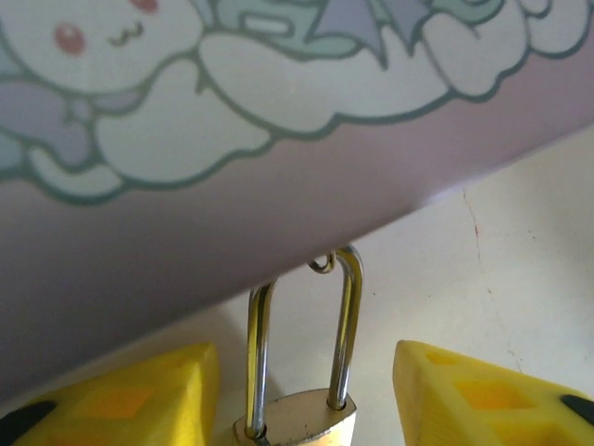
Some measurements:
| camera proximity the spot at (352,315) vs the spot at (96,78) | The spot at (96,78). |
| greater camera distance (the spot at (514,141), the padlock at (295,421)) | The padlock at (295,421). |
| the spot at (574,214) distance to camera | 16.4 centimetres. |
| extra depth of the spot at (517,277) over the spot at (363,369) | 3.0 centimetres. |
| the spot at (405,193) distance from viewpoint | 3.8 centimetres. |
